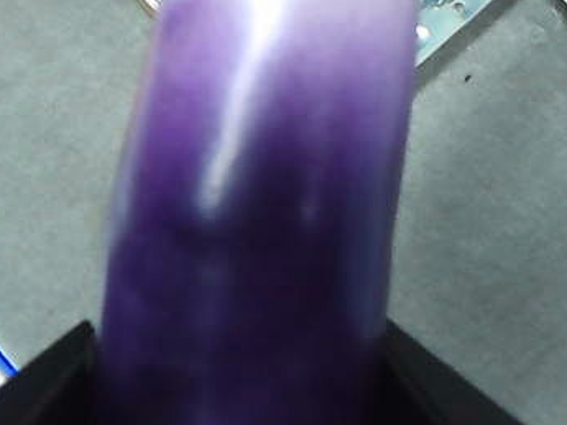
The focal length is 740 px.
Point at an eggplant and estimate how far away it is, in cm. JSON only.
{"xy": [265, 133], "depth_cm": 8.8}
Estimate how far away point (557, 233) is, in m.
0.37
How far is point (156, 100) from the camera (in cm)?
9.4
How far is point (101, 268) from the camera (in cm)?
34.3
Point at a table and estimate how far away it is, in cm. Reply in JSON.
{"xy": [544, 266], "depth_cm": 36.3}
